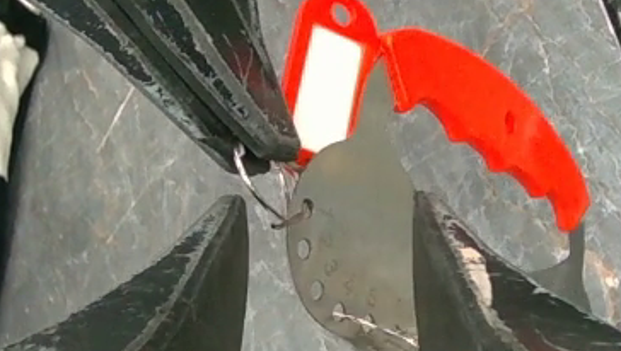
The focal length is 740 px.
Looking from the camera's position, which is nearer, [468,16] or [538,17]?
[538,17]

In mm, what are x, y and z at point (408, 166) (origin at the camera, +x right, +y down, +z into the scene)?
(60, -6, 451)

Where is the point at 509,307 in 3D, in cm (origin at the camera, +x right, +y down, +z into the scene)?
(2.4, 1.6, 9.0)

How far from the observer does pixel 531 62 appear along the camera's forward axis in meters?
0.427

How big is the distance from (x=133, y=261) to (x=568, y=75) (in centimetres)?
33.5

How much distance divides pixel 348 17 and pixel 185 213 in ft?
1.278

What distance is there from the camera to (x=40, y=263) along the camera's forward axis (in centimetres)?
61.4

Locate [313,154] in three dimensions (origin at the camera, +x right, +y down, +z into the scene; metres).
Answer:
(0.001, -0.005, 0.160)

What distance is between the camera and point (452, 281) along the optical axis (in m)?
0.101

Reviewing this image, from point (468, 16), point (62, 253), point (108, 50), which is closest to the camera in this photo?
point (108, 50)

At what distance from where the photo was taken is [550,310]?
9.0cm

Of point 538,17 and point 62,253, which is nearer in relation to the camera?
point 538,17

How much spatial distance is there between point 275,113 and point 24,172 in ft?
1.900

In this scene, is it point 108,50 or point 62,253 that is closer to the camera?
point 108,50

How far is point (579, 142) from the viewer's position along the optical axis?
394 millimetres

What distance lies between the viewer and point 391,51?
17.4 centimetres

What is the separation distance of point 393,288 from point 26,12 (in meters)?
0.662

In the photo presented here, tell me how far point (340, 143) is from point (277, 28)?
16.10 inches

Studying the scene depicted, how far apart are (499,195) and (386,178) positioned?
0.850ft

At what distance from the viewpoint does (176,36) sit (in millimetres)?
132

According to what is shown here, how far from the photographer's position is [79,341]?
8.2 cm

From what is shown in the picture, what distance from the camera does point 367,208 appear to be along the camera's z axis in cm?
16.4

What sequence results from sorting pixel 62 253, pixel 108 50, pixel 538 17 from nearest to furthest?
pixel 108 50
pixel 538 17
pixel 62 253
